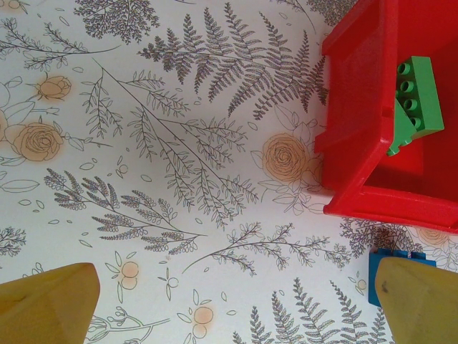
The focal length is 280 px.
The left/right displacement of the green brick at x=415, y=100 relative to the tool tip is 0.15m right.
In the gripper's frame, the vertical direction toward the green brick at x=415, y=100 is up.
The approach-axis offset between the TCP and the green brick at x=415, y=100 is 0.16m.
